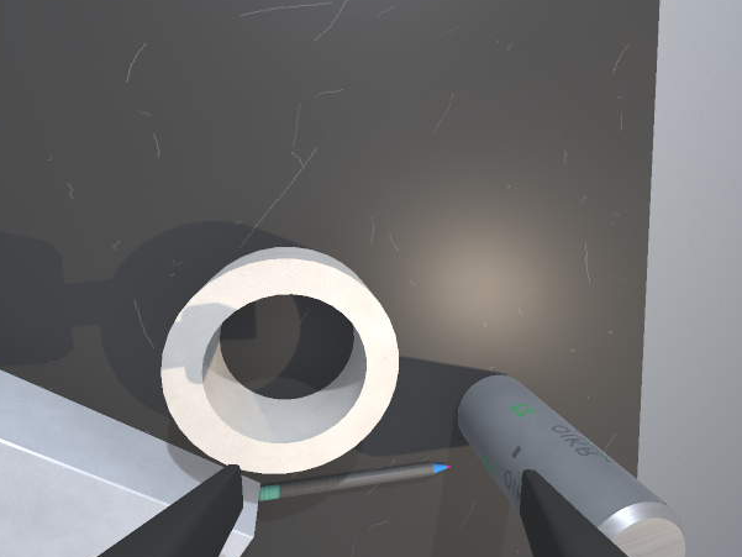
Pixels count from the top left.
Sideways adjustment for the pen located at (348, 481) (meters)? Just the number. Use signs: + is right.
-0.031
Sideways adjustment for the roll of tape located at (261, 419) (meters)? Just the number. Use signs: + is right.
-0.071
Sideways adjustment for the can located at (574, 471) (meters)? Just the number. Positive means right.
0.082
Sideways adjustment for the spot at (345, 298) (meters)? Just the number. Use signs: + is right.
-0.022
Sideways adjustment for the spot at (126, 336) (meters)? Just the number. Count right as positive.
-0.143
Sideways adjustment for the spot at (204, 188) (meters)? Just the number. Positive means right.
-0.099
